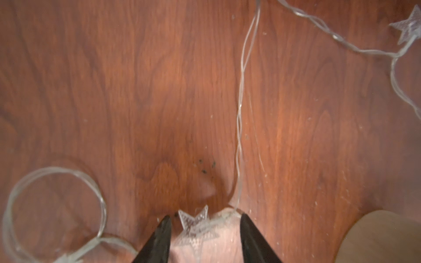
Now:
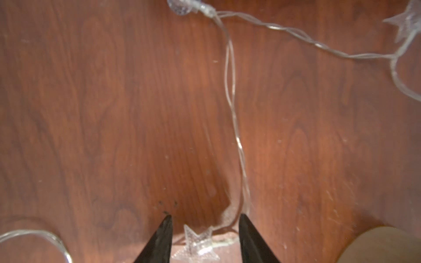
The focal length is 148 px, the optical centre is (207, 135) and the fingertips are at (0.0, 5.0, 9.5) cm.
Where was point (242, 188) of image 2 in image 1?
[275, 157]
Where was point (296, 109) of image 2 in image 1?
[326, 92]
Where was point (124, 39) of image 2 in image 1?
out of view
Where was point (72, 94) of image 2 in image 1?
[130, 36]
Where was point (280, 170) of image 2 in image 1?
[307, 146]
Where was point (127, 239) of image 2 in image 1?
[164, 194]
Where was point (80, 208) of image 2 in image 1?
[122, 155]
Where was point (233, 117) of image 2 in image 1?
[274, 88]
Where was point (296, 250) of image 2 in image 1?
[313, 223]
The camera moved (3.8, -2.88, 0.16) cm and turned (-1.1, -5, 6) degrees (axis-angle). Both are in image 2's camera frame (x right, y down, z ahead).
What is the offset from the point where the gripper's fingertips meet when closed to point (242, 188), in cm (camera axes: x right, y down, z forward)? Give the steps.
Same point in image 1: (275, 157)
Lens distortion: small
Without the rotation = (275, 157) rotated by (1.1, 5, -6) degrees = (293, 147)
Disparity in x = 293 − 242 = 51 px
Pixels from centre = 293 − 207 = 86 px
Depth = (focal length × move right − pixels from centre × move ahead) / disparity = (148 × 3.8 − 86 × 0.16) / 51 = (562.4 − 13.76) / 51 = 548.64 / 51 = 10.8 cm
Right of the camera ≈ 2.6 cm
Down from the camera ≈ 3.6 cm
From the fingertips = (right, down, depth) − fingertips = (2.6, 3.6, 10.8) − (0.0, 5.0, 9.5) = (2.6, -1.4, 1.3) cm
Between the fingers? no
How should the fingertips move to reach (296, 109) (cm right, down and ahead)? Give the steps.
Same point in image 1: (326, 92)
Lens distortion: small
Without the rotation = (326, 92) rotated by (1.1, 5, -6) degrees = (344, 71)
Disparity in x = 344 − 296 = 48 px
Pixels from centre = 344 − 207 = 137 px
Depth = (focal length × move right − pixels from centre × move ahead) / disparity = (148 × 3.8 − 137 × 0.16) / 48 = (562.4 − 21.92) / 48 = 540.48 / 48 = 11.3 cm
Right of the camera ≈ 6.9 cm
Down from the camera ≈ -1.8 cm
From the fingertips = (right, down, depth) − fingertips = (6.9, -1.8, 11.3) − (0.0, 5.0, 9.5) = (6.9, -6.8, 1.8) cm
Between the fingers? no
